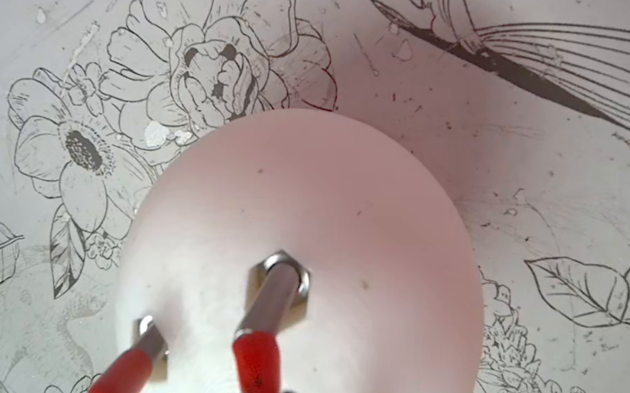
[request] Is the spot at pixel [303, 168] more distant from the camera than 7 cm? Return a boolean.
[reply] true
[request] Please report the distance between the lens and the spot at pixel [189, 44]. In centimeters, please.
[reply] Close to 22.4 cm.
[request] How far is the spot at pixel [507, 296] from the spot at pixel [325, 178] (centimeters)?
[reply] About 12.9 cm.
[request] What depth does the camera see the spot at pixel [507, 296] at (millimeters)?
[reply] I'd estimate 232 mm.
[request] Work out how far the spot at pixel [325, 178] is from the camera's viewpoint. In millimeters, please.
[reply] That's 137 mm.
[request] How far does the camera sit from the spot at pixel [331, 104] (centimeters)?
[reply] Its depth is about 22.1 cm.
